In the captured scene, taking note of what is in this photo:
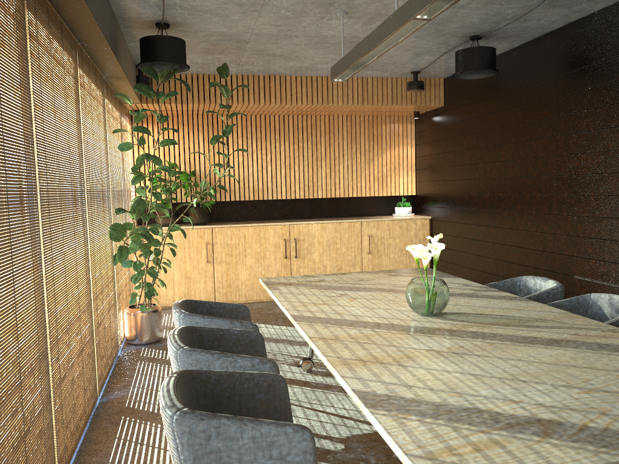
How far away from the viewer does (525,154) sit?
258 inches

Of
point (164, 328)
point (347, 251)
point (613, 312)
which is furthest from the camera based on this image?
point (347, 251)

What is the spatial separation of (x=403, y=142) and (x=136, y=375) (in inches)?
247

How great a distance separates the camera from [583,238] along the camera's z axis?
5.65m

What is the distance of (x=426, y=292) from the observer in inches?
138

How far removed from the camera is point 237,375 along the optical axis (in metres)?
2.76

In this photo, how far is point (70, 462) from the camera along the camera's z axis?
363cm

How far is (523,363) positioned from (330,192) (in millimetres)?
6964

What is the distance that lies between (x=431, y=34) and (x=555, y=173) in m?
2.09

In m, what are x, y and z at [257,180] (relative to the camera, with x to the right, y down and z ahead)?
(-0.89, -0.87, 9.12)

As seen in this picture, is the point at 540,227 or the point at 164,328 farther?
the point at 164,328

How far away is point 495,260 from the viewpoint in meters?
7.30

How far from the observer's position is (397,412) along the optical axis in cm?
209

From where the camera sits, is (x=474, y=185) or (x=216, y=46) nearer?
(x=216, y=46)

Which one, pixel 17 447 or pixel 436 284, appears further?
pixel 436 284

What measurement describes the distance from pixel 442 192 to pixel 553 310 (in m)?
5.24

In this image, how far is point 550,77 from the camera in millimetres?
6045

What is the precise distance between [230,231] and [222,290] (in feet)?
3.12

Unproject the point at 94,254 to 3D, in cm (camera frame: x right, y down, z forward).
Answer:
(-192, 20, 480)

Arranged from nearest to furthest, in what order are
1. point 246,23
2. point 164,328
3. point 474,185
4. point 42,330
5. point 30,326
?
1. point 30,326
2. point 42,330
3. point 246,23
4. point 164,328
5. point 474,185

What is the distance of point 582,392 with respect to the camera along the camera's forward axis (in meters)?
2.23

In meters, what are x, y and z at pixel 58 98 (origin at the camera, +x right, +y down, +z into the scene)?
(-1.73, -0.92, 3.68)

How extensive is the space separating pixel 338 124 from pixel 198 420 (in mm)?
7778
